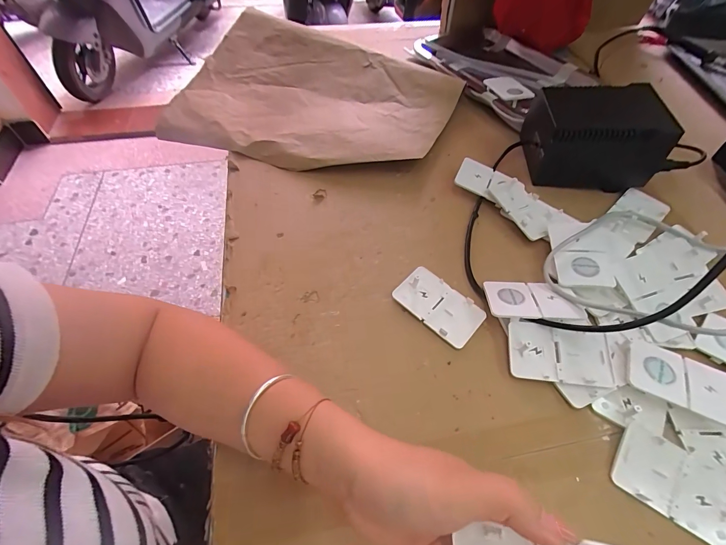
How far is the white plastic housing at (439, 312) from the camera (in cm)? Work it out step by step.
Endpoints: (405, 278), (474, 333)
Real size ≈ 9.0 cm
Size in pixels = √((474 - 405)² + (333 - 278)²) = 88 px
Focal length ≈ 340 px
Depth = focal length · real size / size in pixels = 340 · 9.0 / 88 = 34.8 cm
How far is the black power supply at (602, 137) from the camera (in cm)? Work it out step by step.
Endpoints: (519, 139), (684, 132)
Real size ≈ 21.6 cm
Size in pixels = √((684 - 519)² + (139 - 132)²) = 165 px
Depth = focal length · real size / size in pixels = 340 · 21.6 / 165 = 44.5 cm
